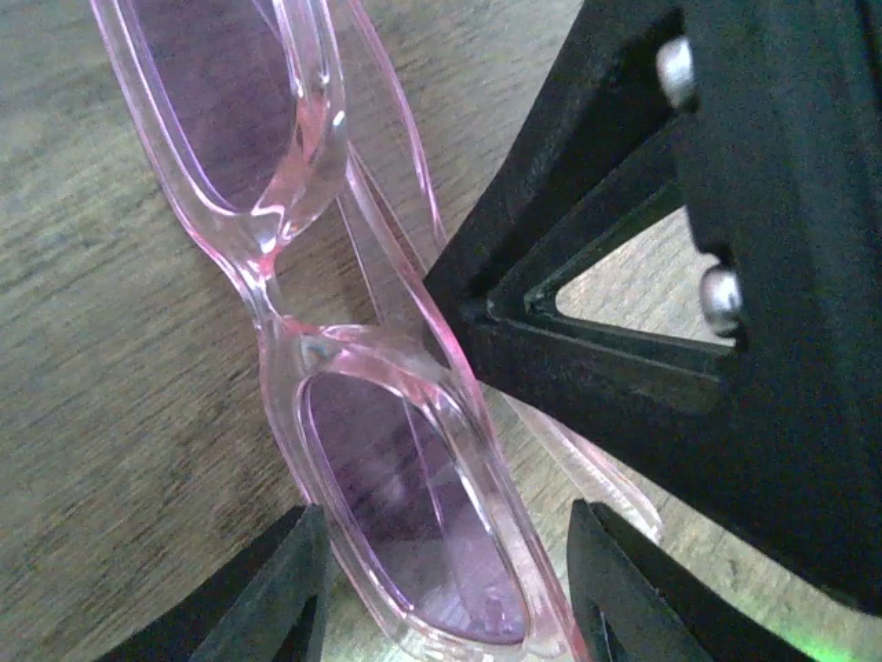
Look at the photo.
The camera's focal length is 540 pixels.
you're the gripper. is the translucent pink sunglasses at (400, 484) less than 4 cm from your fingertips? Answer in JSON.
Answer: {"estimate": true}
